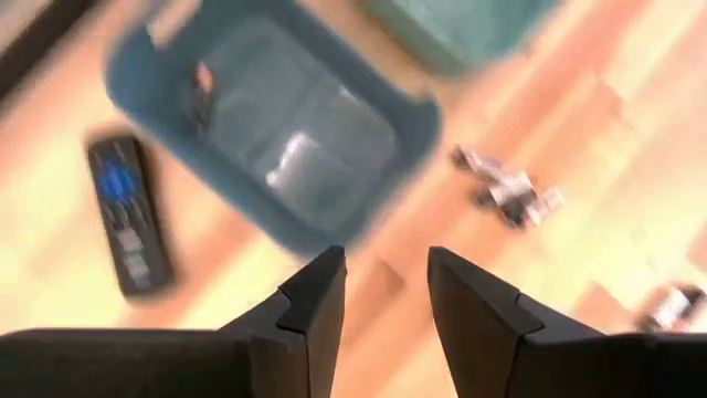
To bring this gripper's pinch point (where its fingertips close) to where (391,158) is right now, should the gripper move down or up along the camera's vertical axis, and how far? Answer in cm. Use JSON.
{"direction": "up", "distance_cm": 5.8}

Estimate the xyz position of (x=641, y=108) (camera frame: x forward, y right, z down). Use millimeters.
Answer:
(332, 267, -89)

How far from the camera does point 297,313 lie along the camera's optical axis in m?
0.065

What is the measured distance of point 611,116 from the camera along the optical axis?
33.0 centimetres

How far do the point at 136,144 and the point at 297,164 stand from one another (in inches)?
5.12

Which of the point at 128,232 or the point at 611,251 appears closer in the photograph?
the point at 128,232

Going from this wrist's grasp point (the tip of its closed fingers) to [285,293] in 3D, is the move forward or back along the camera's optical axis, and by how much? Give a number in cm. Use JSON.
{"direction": "back", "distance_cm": 3.6}

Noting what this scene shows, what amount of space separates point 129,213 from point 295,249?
14.5cm

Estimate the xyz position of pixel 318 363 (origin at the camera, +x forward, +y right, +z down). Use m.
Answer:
(0.069, -0.007, 0.031)

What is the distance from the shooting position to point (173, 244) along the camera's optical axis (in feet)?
0.994

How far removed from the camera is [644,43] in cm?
33.2

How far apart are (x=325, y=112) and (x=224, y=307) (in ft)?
0.620

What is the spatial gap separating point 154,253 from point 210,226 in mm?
47

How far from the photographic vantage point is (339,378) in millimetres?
314

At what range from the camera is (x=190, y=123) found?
0.297 m

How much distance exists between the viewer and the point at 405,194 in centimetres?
31.7

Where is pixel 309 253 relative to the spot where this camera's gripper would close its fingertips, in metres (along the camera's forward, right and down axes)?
(0.143, -0.043, 0.016)

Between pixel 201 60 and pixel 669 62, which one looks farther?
pixel 669 62

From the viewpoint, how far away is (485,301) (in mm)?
70

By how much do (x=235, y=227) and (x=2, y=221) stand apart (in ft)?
0.626

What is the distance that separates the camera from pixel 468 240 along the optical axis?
32.2 cm

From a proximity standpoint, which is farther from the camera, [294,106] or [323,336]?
[294,106]

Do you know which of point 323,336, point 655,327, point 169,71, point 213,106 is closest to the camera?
point 323,336

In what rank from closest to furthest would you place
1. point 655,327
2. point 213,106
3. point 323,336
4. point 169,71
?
point 323,336
point 169,71
point 213,106
point 655,327

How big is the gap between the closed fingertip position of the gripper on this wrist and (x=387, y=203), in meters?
0.207

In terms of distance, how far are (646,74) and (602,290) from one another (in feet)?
0.677

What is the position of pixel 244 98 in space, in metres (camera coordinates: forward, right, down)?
(0.302, -0.095, -0.088)
